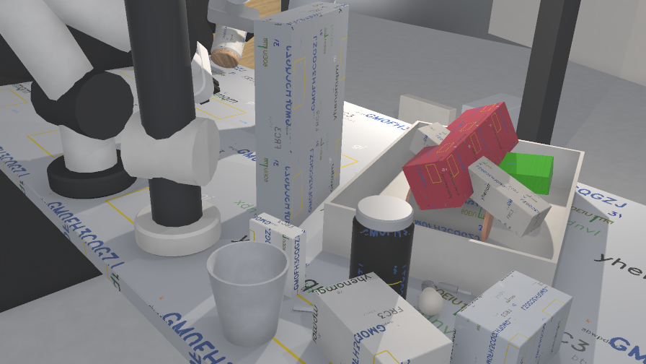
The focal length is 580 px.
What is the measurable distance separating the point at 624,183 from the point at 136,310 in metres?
2.177

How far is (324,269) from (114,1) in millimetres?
504

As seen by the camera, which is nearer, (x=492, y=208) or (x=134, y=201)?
(x=492, y=208)

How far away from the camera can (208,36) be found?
6.019ft

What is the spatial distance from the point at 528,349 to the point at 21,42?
0.751 meters

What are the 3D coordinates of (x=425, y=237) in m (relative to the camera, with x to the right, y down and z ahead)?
(0.130, 0.071, 0.735)

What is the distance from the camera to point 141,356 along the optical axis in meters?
1.533

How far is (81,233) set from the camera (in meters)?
0.836

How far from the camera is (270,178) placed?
2.693 ft

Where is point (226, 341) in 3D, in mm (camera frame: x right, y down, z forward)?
(-106, 175, 641)

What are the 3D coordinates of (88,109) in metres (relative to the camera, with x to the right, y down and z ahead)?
(-0.354, -0.109, 0.878)

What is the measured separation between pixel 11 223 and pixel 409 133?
1.174 metres

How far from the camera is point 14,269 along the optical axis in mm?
1657

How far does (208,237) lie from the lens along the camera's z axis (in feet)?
2.628

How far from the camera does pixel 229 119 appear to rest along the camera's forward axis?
130.6 cm

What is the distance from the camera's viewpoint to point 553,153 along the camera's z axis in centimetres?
101.5

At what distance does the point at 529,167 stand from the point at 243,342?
1.607ft

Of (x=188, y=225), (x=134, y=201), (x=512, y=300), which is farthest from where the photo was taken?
(x=134, y=201)

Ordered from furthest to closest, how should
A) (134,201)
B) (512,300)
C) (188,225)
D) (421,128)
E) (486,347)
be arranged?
(134,201)
(421,128)
(188,225)
(512,300)
(486,347)

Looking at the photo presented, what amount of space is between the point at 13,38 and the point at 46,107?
0.432 ft

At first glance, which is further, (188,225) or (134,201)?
(134,201)

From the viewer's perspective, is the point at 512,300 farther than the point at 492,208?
No

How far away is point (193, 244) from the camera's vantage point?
786 mm
